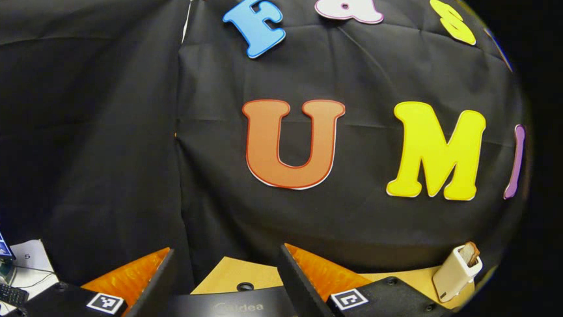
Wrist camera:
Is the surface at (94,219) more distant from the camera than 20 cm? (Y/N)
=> Y
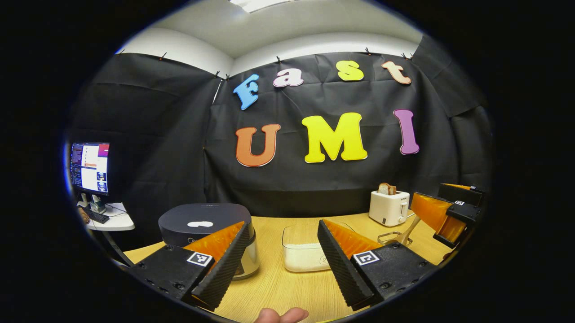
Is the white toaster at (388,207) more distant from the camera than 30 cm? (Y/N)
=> Y
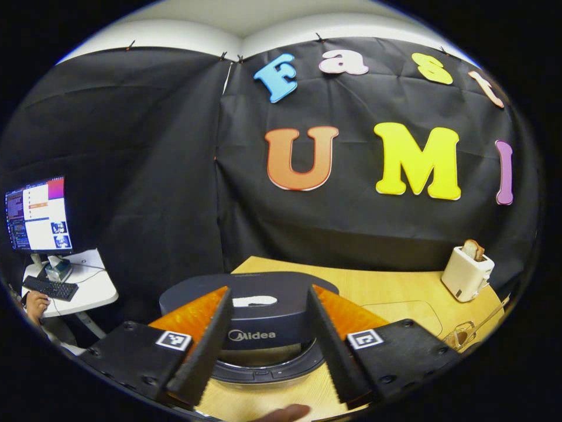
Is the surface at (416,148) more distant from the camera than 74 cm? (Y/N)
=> N
